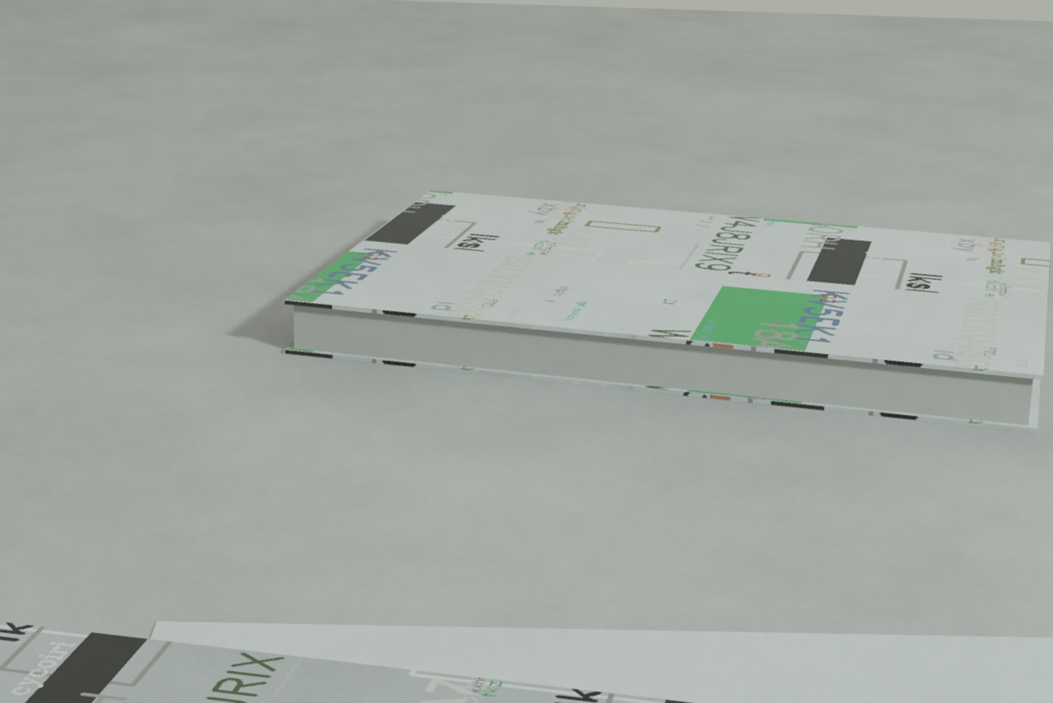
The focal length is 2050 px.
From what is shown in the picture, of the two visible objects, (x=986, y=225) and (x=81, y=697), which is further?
(x=986, y=225)

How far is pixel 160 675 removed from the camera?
1.047 feet

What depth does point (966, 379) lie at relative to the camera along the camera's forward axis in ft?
1.440

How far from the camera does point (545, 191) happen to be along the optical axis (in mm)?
638

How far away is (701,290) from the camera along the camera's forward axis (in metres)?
0.488

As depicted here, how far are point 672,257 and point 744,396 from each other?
0.242 ft

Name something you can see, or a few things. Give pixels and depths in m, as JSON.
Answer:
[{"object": "book", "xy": [693, 307], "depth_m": 0.475}]

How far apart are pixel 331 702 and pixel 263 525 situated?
72mm

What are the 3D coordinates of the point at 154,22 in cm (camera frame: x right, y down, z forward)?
(-17.0, -15.0, 93.6)

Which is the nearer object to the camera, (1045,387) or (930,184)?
(1045,387)

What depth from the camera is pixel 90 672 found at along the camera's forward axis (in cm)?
32.0

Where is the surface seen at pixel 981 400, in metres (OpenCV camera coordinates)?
(0.098, 0.011, 0.439)

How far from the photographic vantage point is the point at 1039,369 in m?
0.437

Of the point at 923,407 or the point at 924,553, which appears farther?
the point at 923,407

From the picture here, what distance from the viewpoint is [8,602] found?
1.129 ft

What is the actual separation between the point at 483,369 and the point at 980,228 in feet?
0.675

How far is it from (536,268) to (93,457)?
0.445 ft

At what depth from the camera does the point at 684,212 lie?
0.562m
